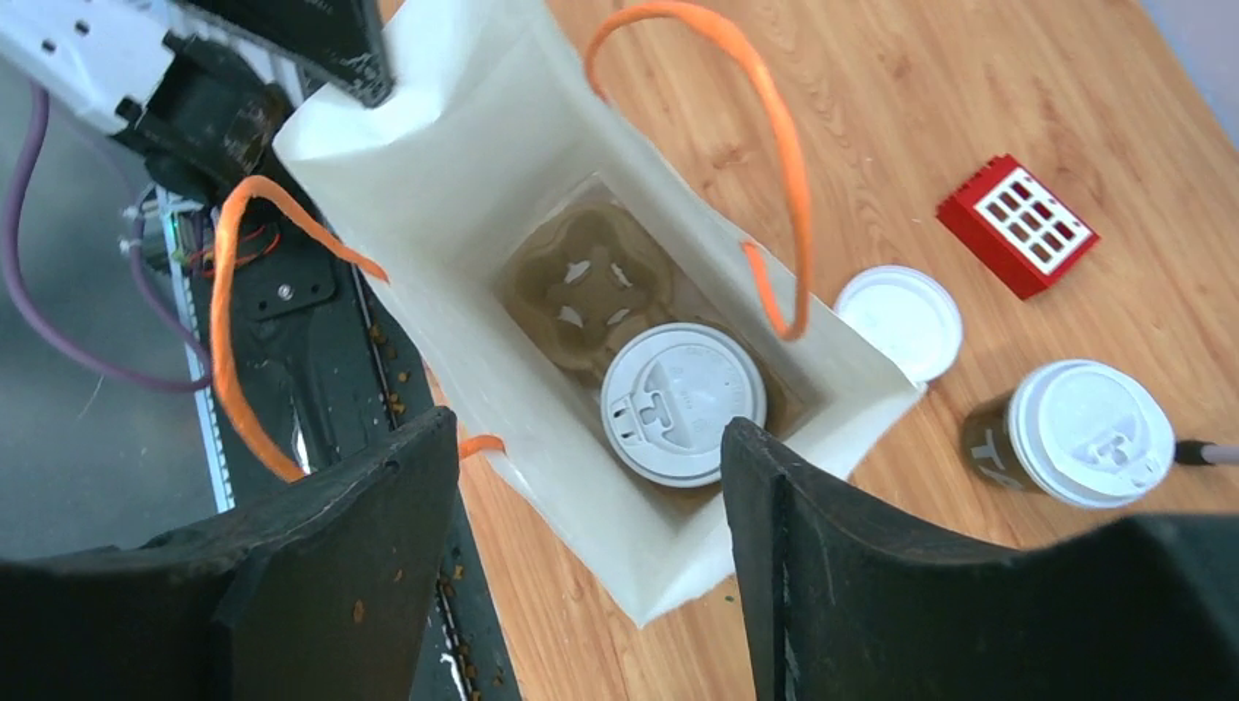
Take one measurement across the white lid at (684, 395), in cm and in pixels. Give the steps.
Real size ≈ 9.0 cm
Opposite edges: (630, 465), (729, 339)
Size in the image = √((729 - 630)² + (465 - 339)²) = 160 px
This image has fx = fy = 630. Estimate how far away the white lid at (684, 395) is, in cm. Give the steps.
Distance = focal length · real size / size in the image = 630 · 9.0 / 160 = 35.4 cm
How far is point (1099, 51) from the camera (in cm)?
55.7
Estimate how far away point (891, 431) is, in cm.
46.7
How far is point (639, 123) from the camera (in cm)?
52.5
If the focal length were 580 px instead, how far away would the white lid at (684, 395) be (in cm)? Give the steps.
Distance = focal length · real size / size in the image = 580 · 9.0 / 160 = 32.6 cm
